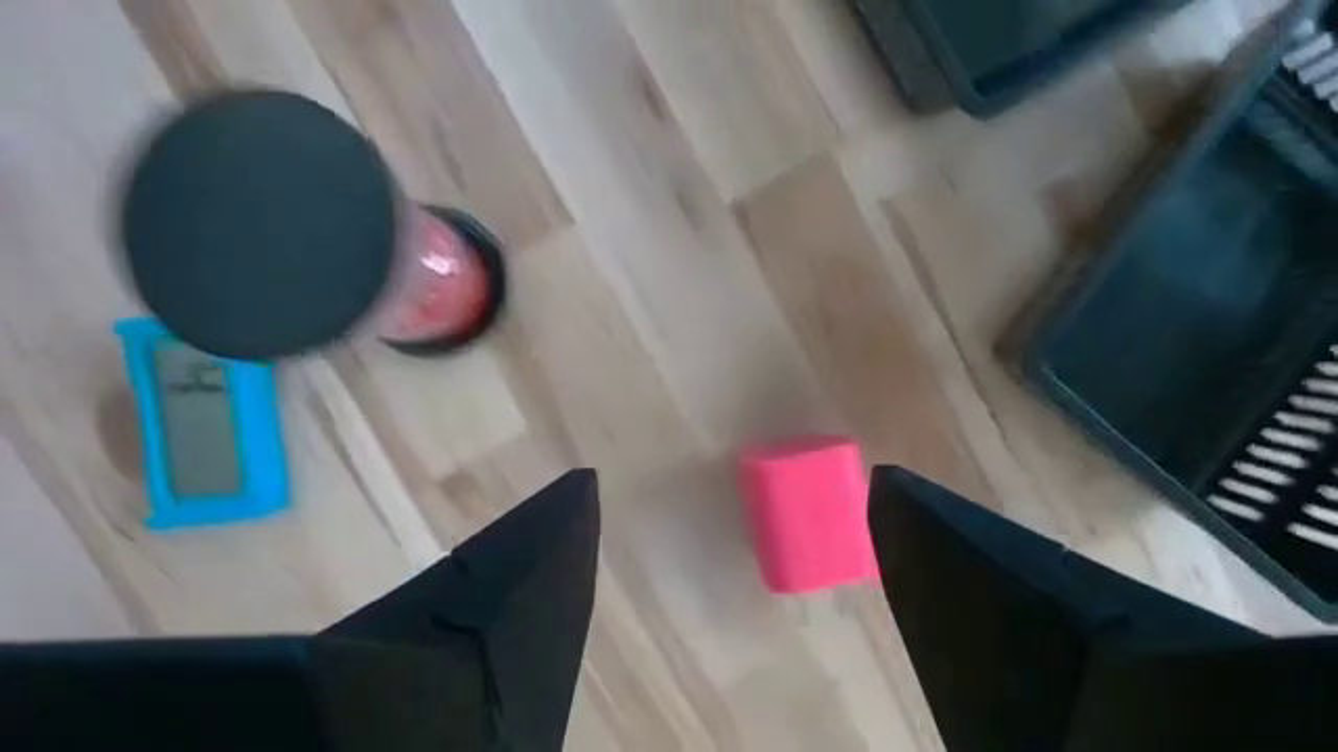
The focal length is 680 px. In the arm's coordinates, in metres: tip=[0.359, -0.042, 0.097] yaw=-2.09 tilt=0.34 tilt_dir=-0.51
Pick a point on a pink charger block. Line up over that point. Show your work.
Pink charger block: pixel (801, 477)
Spot straight below the gripper: (718, 426)
Offset right in the picture ≈ 0.021 m
Offset up in the picture ≈ -0.011 m
Picture right, in the arm's axes = (cos(yaw), sin(yaw)) = (cos(-2.09), sin(-2.09)) = (-0.496, -0.868)
Picture up, in the arm's axes = (-sin(yaw), cos(yaw)) = (0.868, -0.496)
Move = offset right · picture right + offset up · picture up = 0.021 · (-0.496, -0.868) + (-0.011) · (0.868, -0.496) = (-0.020, -0.013) m
Target = tip + move = (0.359, -0.042) + (-0.020, -0.013) = (0.339, -0.055) m
Distance to move = √((-0.020)² + (-0.013)²) = 0.024 m
Lined up before moving (within 0.02 m)? 0.024 ≥ 0.02, so no
